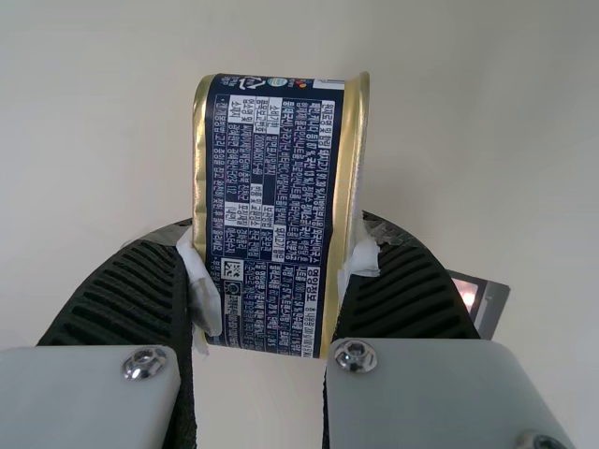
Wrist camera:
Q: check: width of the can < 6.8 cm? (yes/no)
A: Yes
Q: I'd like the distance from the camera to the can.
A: 9.4 cm
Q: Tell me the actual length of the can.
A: 7.6 cm
